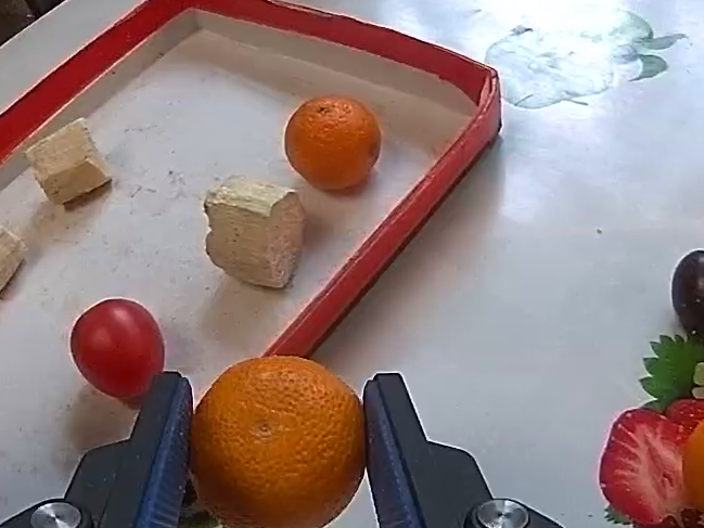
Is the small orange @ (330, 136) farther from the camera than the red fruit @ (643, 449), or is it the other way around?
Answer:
It's the small orange.
